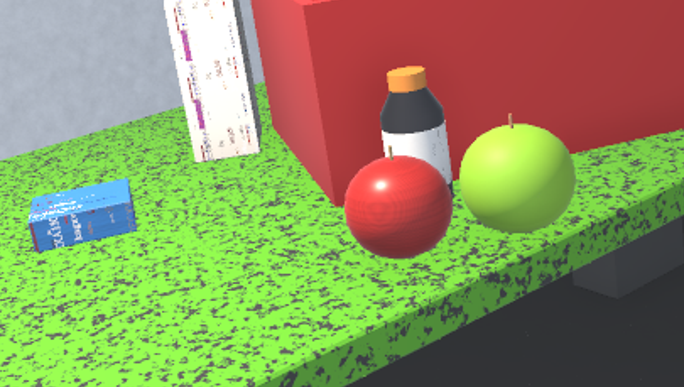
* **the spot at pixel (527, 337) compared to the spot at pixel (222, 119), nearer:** The spot at pixel (222, 119)
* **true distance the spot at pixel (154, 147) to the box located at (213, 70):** 155 mm
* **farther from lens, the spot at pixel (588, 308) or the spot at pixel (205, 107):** The spot at pixel (588, 308)
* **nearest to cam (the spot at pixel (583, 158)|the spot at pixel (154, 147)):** The spot at pixel (583, 158)
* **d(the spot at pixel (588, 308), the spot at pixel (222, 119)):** 1588 mm
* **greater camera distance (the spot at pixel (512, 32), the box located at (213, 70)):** The box located at (213, 70)
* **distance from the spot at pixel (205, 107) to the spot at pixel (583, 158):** 378 mm
